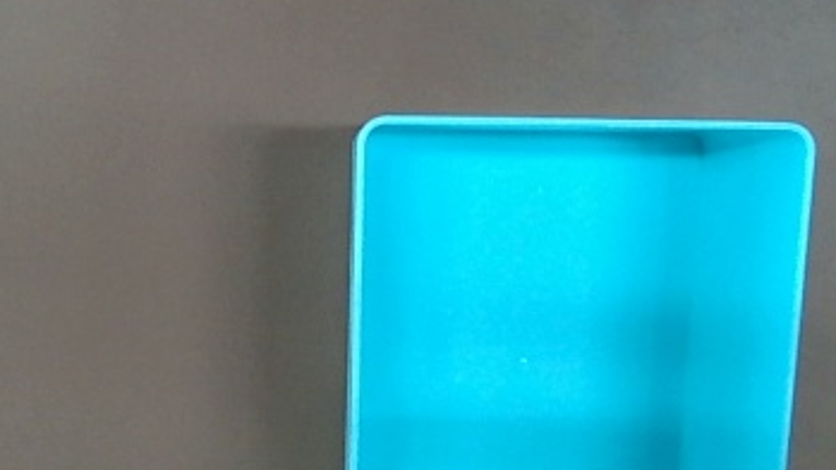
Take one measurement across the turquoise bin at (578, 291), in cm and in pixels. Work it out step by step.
Real span: about 24.6 cm
Edges: (351, 403), (789, 415)
Span in the image = sqrt((789 - 351)^2 + (415 - 403)^2) = 438 px
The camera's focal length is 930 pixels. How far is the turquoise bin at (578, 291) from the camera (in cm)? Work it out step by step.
Depth = focal length * real span / span in the image = 930 * 24.6 / 438 = 52.2 cm
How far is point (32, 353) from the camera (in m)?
0.563
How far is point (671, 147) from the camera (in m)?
0.570
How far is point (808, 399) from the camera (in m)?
0.592
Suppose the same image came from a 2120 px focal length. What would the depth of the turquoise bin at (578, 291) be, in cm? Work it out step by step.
Depth = focal length * real span / span in the image = 2120 * 24.6 / 438 = 119.1 cm
